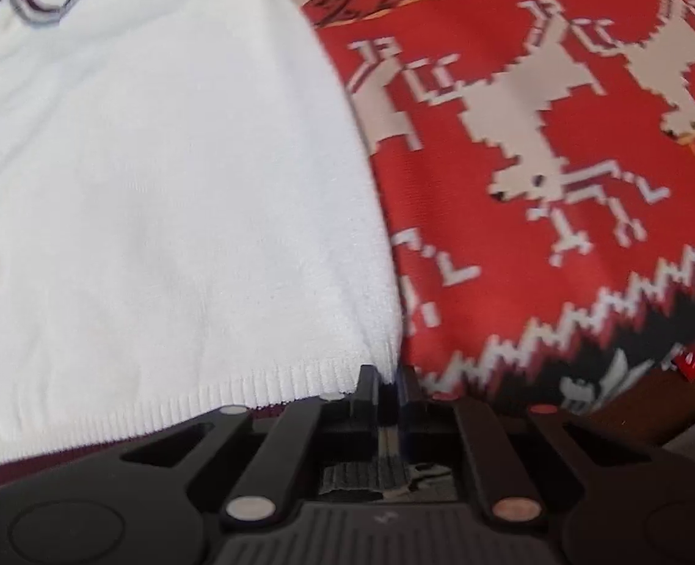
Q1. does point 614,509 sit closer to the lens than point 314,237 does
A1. yes

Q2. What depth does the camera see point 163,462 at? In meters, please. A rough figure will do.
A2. 0.08 m

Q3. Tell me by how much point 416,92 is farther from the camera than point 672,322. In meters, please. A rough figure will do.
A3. 0.05 m

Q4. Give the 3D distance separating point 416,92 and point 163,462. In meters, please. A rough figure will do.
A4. 0.21 m

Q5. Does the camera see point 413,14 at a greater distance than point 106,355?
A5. yes

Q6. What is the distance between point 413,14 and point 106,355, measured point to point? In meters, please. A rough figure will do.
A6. 0.25 m

